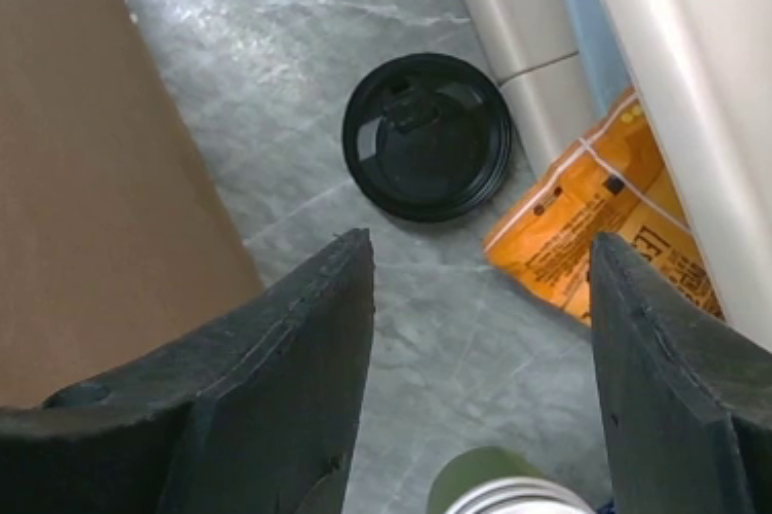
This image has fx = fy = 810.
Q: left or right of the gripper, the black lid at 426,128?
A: Left.
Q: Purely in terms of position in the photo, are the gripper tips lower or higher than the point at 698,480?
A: Higher.
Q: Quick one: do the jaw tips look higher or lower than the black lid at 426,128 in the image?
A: Lower.
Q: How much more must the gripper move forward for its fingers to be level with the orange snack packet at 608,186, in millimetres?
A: 167 millimetres.
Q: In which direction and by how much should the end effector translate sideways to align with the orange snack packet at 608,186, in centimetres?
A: Right by 5.5 centimetres.
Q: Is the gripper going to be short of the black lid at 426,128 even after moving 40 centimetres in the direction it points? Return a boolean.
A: False
